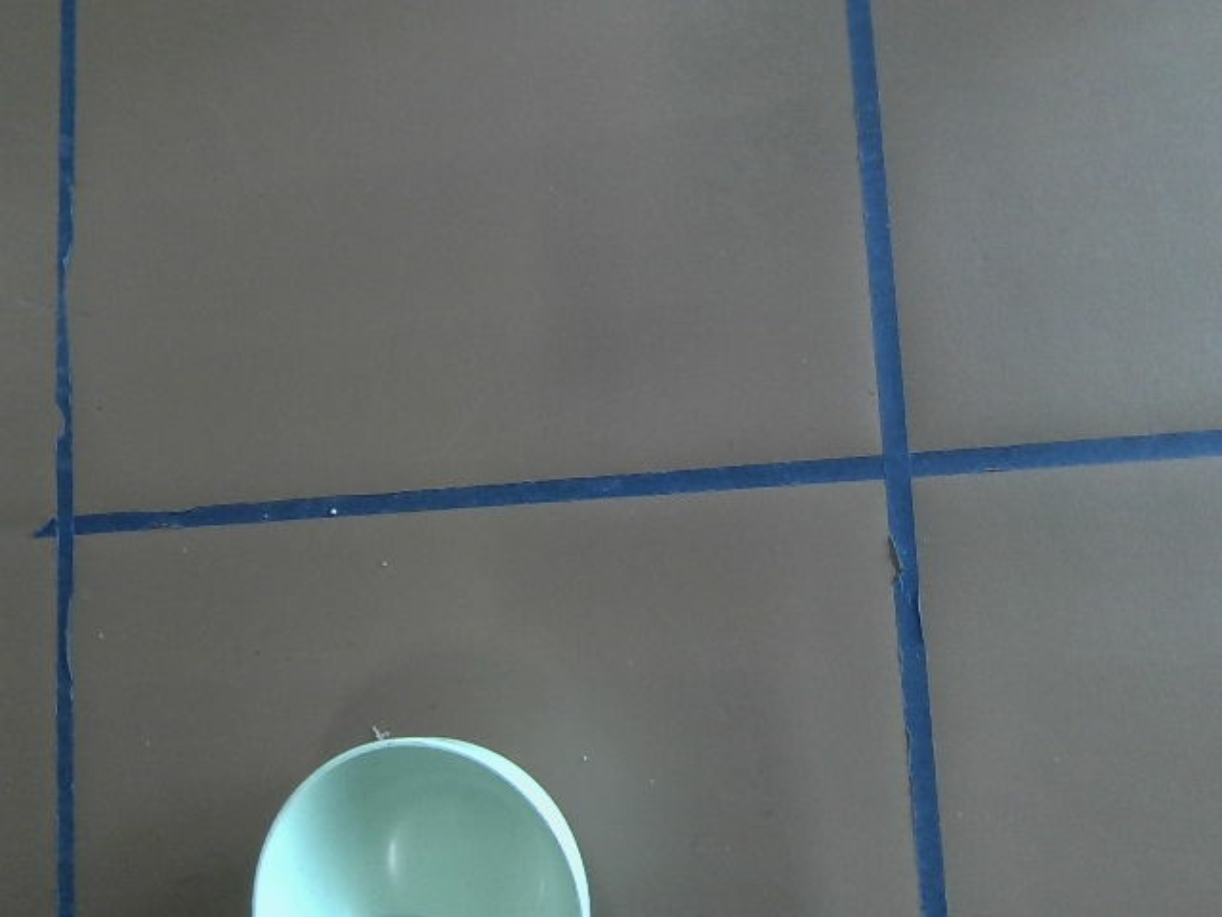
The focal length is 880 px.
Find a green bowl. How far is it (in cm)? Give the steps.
Pixel: (405, 826)
Opposite edges: (272, 827), (568, 827)
Span in pixels = 568 − 272 = 296 px
Real span ≈ 11.8 cm
Depth = focal length × real span / span in pixels = 880 × 11.8 / 296 = 35.1 cm
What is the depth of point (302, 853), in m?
0.357
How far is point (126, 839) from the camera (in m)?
0.425
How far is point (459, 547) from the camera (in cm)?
39.9
